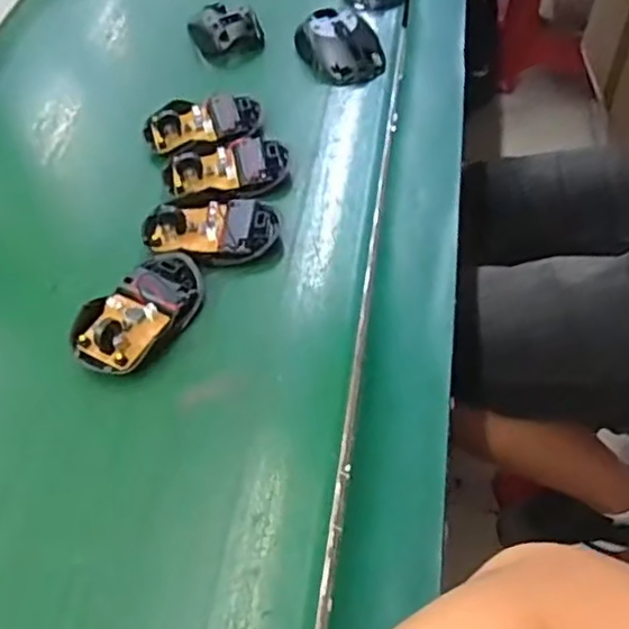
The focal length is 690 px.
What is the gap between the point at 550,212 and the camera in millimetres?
852

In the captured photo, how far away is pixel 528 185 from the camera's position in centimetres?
88.3

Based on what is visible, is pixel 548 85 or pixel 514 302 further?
pixel 548 85

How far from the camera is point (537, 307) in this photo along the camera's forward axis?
2.057 feet

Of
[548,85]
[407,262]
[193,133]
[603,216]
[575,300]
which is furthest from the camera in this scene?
[548,85]

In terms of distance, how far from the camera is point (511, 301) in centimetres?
63.2

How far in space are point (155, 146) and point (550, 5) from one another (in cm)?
203.0

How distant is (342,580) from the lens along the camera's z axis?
0.326 metres

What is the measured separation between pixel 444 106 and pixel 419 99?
2.1cm

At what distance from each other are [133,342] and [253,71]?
326 millimetres

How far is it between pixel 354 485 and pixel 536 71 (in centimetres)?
187.2

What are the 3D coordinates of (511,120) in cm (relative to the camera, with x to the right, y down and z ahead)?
(49.7, -48.8, 186.6)

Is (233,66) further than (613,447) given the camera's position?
No

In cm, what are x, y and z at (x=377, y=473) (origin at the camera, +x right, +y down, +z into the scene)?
(3.3, 8.5, 36.3)

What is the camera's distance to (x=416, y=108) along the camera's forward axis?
0.571m

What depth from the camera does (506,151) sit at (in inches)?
69.84

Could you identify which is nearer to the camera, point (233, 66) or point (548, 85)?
point (233, 66)

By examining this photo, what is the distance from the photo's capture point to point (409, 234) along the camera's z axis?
18.89 inches

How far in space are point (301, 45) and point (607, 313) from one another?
356 mm

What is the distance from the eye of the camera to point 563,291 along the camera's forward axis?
2.039 feet

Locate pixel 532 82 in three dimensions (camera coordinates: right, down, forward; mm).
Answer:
(577, -612, 1967)

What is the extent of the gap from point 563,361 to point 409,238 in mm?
243

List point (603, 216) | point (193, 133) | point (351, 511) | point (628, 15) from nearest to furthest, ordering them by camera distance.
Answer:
point (351, 511), point (193, 133), point (603, 216), point (628, 15)
